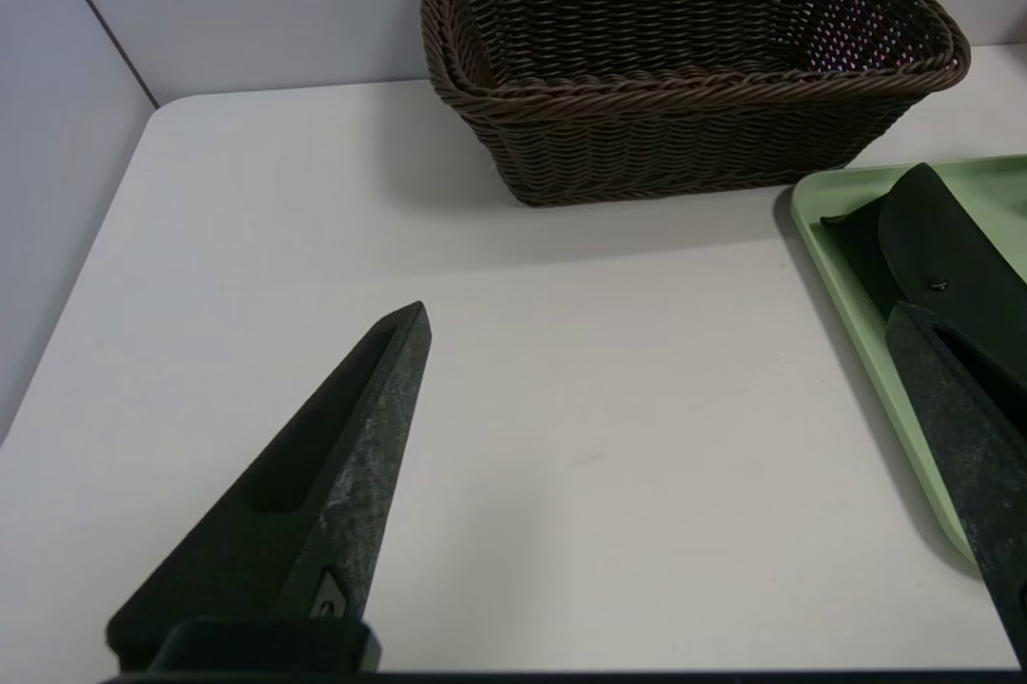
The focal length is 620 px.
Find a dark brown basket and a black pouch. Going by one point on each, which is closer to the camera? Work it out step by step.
Dark brown basket: at (628, 98), depth: about 29.9 cm
Black pouch: at (919, 253), depth: about 33.2 cm
Compare the depths: 29.9 < 33.2
Answer: dark brown basket
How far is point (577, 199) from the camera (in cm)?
39.0
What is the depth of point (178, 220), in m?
0.380
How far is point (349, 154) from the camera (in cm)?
42.1
